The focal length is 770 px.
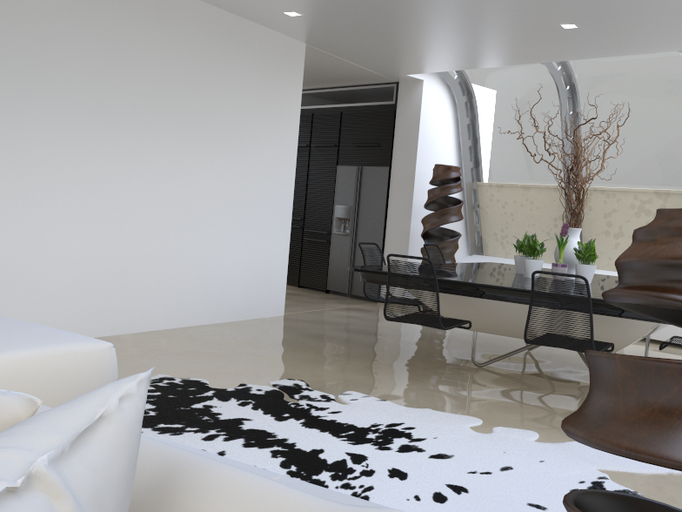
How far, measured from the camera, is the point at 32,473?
0.64m

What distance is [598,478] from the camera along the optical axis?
3.63 meters

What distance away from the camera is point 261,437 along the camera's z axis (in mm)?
3853

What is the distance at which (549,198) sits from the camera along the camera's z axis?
9.72 m

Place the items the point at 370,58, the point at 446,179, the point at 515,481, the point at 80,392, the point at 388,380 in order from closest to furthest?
the point at 80,392 < the point at 515,481 < the point at 388,380 < the point at 370,58 < the point at 446,179

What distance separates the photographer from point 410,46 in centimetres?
786

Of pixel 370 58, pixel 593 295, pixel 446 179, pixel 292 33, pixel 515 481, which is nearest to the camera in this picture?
pixel 515 481

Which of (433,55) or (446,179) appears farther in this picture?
(446,179)

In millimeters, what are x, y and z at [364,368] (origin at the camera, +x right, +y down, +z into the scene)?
(174, 850, 5823)

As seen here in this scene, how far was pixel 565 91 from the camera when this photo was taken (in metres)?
9.05

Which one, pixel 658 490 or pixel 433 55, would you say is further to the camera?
pixel 433 55

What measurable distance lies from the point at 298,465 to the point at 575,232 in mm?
3846

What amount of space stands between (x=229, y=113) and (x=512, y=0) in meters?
2.79

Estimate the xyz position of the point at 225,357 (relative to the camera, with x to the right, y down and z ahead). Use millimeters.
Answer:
(-866, 762, 5821)

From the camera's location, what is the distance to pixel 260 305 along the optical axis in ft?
26.1

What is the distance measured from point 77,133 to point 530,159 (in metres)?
5.98

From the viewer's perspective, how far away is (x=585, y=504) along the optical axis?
1.79 metres

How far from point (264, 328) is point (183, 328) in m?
0.78

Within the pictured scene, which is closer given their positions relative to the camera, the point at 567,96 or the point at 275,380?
the point at 275,380

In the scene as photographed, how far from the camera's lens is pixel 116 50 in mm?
6066

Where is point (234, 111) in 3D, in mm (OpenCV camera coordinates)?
(-1007, -1370, 7313)

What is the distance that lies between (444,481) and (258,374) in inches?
85.5

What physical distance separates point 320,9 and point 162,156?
1872 mm
